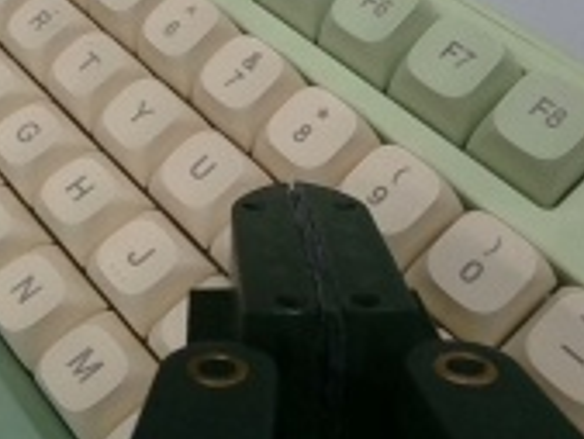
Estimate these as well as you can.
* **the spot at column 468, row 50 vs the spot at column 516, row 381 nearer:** spot at column 516, row 381
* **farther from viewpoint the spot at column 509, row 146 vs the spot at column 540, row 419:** spot at column 509, row 146
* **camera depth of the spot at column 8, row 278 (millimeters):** 131
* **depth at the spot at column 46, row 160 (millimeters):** 143
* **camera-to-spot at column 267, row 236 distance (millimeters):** 90
